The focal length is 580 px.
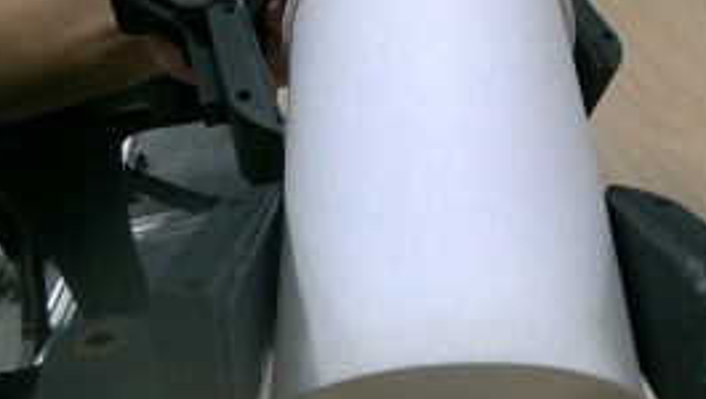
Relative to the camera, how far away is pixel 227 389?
0.234 feet

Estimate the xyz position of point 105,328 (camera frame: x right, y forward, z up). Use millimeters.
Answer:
(-29, 69, -15)

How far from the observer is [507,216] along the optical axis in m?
0.08

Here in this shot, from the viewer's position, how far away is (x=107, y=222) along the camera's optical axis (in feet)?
1.50

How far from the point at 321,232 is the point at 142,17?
89mm

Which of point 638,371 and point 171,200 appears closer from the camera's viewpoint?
point 638,371

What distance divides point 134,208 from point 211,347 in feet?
4.99

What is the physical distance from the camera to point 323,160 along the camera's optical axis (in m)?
0.09

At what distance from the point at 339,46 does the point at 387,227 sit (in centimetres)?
3.9

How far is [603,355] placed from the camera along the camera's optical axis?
0.07 meters

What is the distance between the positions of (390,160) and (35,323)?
1.38 meters

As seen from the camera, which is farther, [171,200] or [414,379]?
[171,200]

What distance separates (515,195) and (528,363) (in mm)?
24

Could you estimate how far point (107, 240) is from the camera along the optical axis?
468 mm

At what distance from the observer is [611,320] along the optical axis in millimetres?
77

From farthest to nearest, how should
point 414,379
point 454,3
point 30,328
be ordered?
1. point 30,328
2. point 454,3
3. point 414,379

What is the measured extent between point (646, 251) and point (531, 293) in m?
0.02

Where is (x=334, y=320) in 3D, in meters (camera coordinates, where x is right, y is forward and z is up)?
(-0.002, 0.077, -0.016)

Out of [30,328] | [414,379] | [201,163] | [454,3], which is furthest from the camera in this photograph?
[201,163]

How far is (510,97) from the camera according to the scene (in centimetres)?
8.9

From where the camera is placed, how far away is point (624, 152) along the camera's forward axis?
29.7 cm

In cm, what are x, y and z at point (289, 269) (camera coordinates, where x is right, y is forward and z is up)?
(-0.9, 8.9, -1.1)

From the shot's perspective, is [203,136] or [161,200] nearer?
[161,200]
